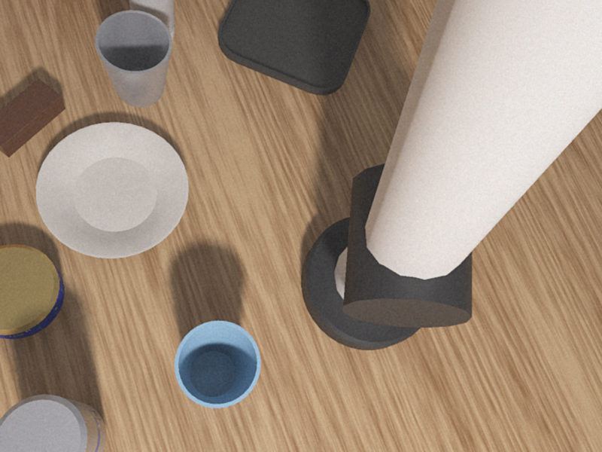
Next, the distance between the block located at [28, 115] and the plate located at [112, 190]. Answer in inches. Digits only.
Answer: 4.4
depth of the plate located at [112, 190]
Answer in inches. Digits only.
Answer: 24.5
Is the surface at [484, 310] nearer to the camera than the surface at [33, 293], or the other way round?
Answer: surface at [33, 293]
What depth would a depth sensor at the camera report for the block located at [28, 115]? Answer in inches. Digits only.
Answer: 24.0
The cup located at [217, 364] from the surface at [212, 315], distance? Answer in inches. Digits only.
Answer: 2.0
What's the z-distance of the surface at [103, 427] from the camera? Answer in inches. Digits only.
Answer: 21.1
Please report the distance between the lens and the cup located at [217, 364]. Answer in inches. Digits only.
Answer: 23.0
